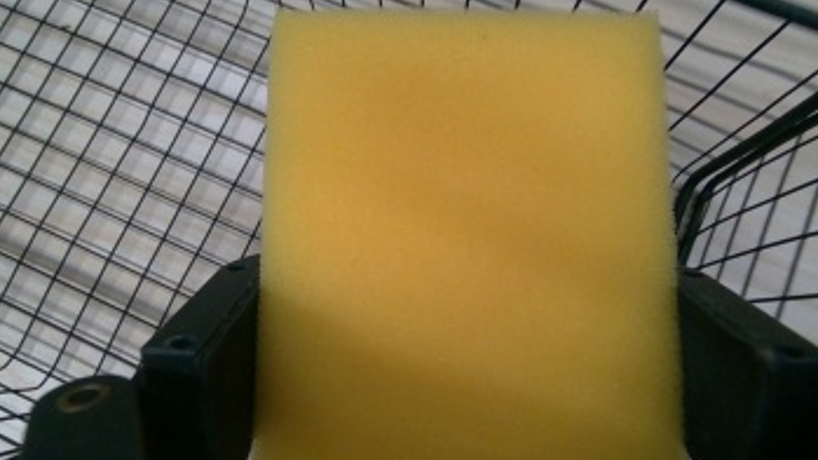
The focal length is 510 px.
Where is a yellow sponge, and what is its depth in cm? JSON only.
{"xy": [460, 282], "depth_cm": 7.9}
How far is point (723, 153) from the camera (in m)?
0.162
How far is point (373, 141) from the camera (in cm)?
8.1
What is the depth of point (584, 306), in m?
0.079
